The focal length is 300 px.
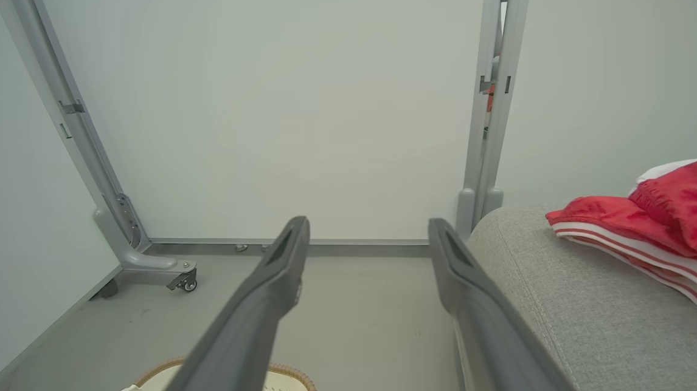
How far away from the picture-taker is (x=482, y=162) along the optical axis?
0.68 m

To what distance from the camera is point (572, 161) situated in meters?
0.64

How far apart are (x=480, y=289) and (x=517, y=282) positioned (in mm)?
305

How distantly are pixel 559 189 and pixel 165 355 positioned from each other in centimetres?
95.2

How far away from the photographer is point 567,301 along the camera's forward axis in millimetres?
277

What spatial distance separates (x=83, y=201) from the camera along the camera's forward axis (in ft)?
2.25

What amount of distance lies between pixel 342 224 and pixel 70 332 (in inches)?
27.69

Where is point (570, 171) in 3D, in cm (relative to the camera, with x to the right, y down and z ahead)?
(50.6, -5.5, 65.5)

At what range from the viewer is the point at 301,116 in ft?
2.22

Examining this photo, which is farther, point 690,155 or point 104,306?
point 104,306

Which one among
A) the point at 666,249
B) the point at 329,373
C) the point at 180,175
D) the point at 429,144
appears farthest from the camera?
the point at 180,175

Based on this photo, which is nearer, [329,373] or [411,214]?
[329,373]

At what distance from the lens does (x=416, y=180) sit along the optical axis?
0.72m

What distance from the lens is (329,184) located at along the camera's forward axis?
0.75m

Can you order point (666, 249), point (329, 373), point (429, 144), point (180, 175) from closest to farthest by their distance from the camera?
point (666, 249) < point (329, 373) < point (429, 144) < point (180, 175)

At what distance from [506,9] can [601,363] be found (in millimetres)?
591

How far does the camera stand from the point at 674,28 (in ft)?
1.65

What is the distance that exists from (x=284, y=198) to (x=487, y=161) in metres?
0.51

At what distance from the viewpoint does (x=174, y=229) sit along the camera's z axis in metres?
0.87

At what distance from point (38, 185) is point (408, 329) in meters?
0.81

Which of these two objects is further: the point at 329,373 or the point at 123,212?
the point at 123,212

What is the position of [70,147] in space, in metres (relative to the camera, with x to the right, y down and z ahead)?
(-0.613, -0.107, 0.656)

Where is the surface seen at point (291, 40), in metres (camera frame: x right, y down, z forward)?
(-0.114, -0.313, 0.609)
